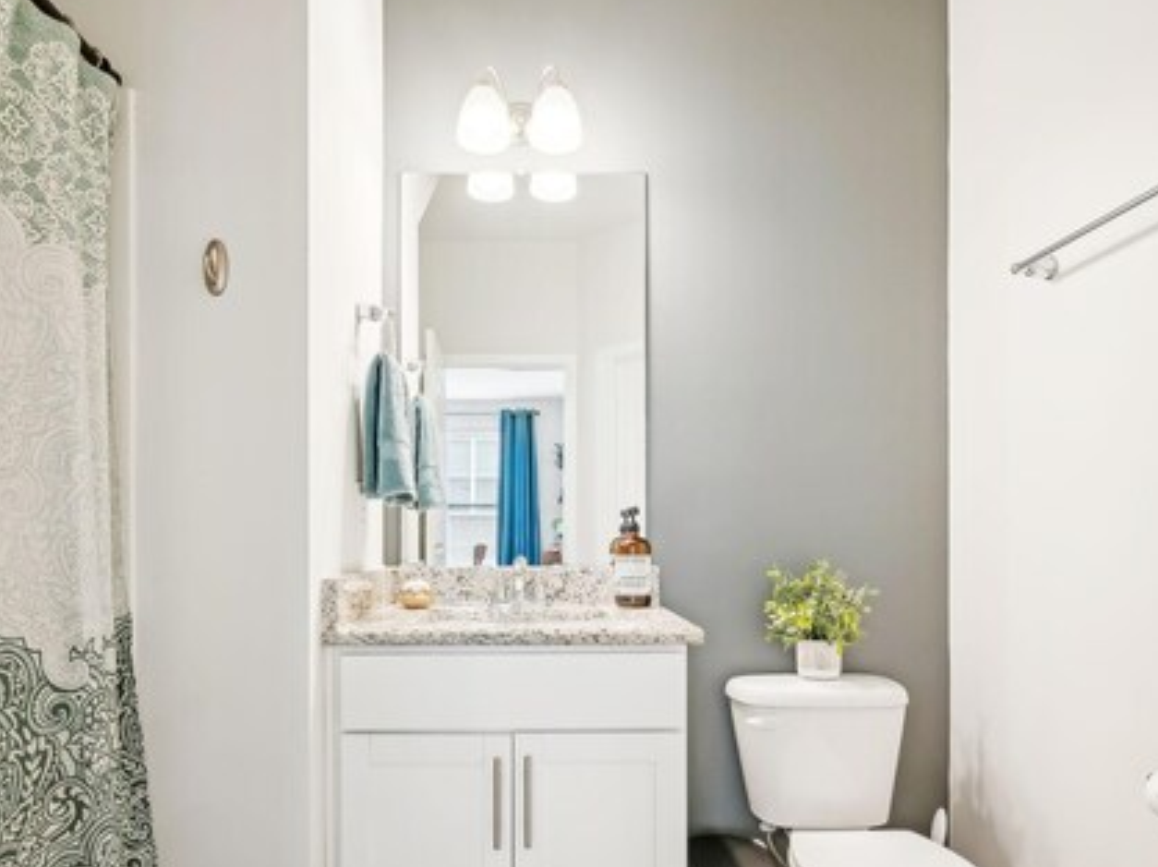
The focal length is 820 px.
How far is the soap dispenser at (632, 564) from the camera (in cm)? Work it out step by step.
Opposite edges: (626, 507), (636, 608)
Actual size ≈ 25.7 cm
Apparent size = sqrt((636 - 626)^2 + (608 - 507)^2) = 101 px
Distance = focal length * actual size / apparent size = 820 * 25.7 / 101 = 208.7 cm
